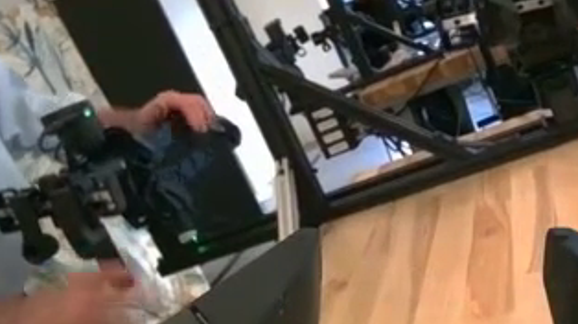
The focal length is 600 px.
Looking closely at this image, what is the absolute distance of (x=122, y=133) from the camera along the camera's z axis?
0.858 meters

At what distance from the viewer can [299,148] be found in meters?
0.821

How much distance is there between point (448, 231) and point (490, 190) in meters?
0.088

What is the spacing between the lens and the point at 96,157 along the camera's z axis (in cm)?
83.1

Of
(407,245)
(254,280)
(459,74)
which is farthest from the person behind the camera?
(459,74)

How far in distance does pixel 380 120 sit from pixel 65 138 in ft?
1.305

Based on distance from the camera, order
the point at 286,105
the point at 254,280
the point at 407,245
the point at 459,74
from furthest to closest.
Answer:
1. the point at 459,74
2. the point at 286,105
3. the point at 407,245
4. the point at 254,280

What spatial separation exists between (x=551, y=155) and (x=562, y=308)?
64.2 cm

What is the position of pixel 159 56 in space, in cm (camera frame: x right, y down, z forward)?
(-72.9, -61.2, 363.2)

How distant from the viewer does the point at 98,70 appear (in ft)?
12.301

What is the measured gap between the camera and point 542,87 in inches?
27.02

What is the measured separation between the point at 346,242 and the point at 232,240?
23.1 centimetres

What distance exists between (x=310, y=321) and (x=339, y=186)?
2.516ft

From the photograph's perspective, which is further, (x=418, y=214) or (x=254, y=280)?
(x=418, y=214)

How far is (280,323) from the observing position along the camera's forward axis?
78 mm

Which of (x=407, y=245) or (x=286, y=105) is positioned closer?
(x=407, y=245)

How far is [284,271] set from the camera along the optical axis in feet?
0.287

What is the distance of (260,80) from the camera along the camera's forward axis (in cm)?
81.0

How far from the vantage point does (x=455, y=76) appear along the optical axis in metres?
1.788

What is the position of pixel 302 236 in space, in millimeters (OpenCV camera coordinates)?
(3, 13, 102)

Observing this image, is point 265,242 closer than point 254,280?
No

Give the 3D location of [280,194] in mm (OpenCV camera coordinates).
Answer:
(-8, 42, 802)

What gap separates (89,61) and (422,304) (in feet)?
11.666
